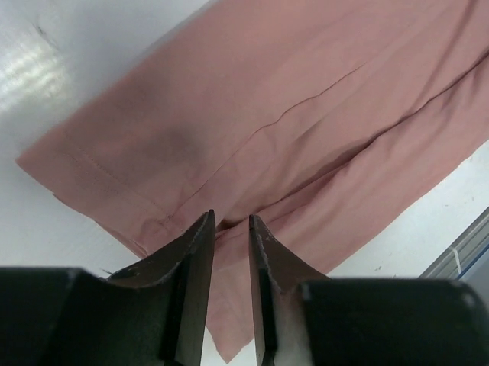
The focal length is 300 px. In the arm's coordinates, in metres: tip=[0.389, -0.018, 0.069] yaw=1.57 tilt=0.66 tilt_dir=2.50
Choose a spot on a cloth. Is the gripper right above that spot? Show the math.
Cloth: at (313, 116)
Going straight down, the gripper lands at: (199, 183)
Offset right in the picture: about 0.088 m
Offset up in the picture: about 0.039 m
Picture right, in the arm's axes = (cos(yaw), sin(yaw)) = (cos(1.57), sin(1.57)) = (0.001, 1.000)
Picture up, in the arm's axes = (-sin(yaw), cos(yaw)) = (-1.000, 0.001)
Move = offset right * picture right + offset up * picture up = 0.088 * (0.001, 1.000) + 0.039 * (-1.000, 0.001) = (-0.039, 0.088) m
Target = tip + move = (0.389, -0.018) + (-0.039, 0.088) = (0.350, 0.070) m
Length of the move = sqrt((-0.039)^2 + 0.088^2) = 0.096 m
Lined up (within 0.02 m)? 0.096 >= 0.02, so no
